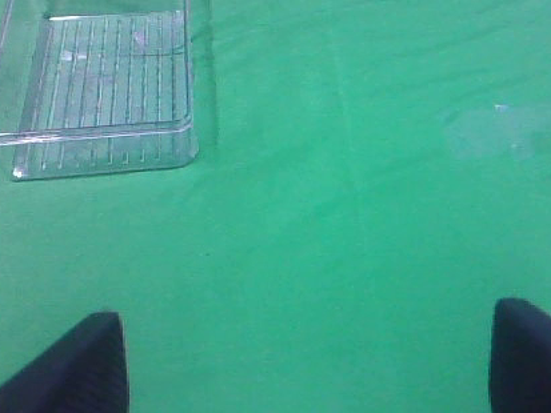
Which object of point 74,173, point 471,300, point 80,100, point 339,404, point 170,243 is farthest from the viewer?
point 80,100

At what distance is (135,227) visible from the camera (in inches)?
16.98

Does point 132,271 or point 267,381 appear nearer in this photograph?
point 267,381

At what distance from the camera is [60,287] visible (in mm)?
406

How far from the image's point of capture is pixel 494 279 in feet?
1.326

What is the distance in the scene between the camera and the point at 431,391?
14.32 inches

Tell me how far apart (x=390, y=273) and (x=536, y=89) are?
8.16 inches

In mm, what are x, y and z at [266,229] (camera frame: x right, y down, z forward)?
(-6, 15, 428)

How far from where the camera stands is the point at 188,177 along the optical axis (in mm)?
454

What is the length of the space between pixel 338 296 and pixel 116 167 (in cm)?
17.5

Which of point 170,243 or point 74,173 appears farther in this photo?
point 74,173

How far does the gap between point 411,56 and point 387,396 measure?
0.280 metres

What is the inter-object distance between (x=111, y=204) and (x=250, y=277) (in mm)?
108

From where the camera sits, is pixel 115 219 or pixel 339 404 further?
pixel 115 219

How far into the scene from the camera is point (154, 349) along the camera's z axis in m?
0.382

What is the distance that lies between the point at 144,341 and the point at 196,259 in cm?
5.9

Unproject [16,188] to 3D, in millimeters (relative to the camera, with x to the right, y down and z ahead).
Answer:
(-171, -12, 451)

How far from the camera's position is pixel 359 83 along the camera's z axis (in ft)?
1.667

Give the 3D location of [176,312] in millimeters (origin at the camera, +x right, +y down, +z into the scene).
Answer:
(-57, 62, 395)

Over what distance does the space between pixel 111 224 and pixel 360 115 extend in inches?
7.62

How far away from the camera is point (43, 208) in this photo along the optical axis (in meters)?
0.441

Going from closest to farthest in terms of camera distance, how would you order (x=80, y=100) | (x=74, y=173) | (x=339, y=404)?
(x=339, y=404), (x=74, y=173), (x=80, y=100)

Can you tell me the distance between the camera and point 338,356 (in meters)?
0.377
